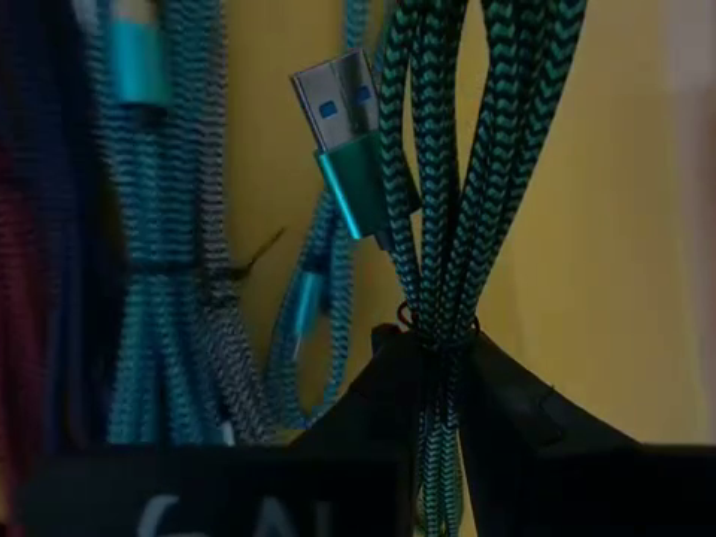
The tied waist at column 436, row 331 further away than the spot at column 111, row 181? -> no
The spot at column 15, row 452 further away than the spot at column 390, row 384? -> yes
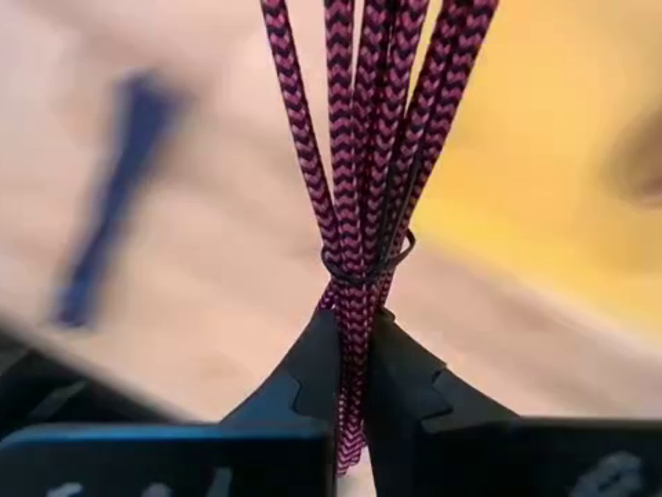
The spot at column 273, row 108 further away than the spot at column 419, row 151? -> yes
The spot at column 262, row 303 further away than the spot at column 142, row 78? -> yes
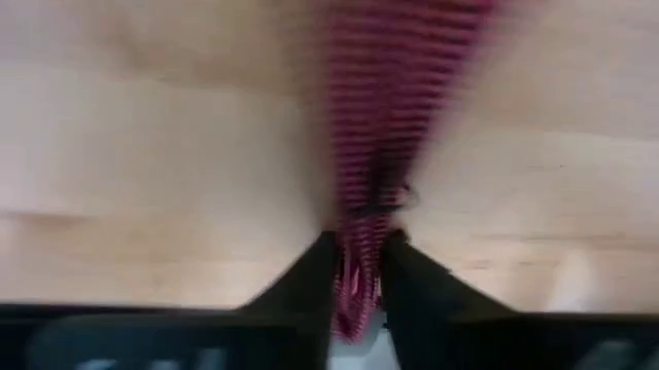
The spot at column 638, row 212 further away than the spot at column 652, row 116? -> yes
The spot at column 186, row 294 further away than the spot at column 630, row 179? -> yes
